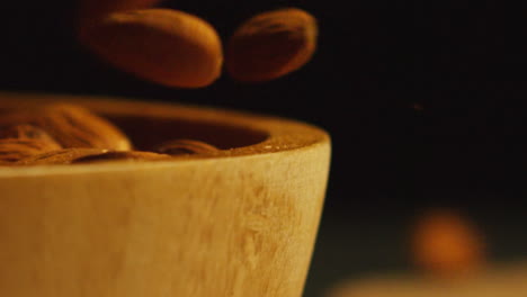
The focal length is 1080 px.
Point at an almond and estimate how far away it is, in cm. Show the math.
Position in the image: (159, 46)
Endpoints: (83, 32), (222, 59)
Span in pixels = sqrt((222 - 83)^2 + (59 - 32)^2) = 142 px
Real span ≈ 2.3 cm
Distance = focal length * real span / span in pixels = 1080 * 2.3 / 142 = 17.5 cm
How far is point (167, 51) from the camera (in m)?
0.174
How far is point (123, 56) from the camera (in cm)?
17.8
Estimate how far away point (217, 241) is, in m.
0.147
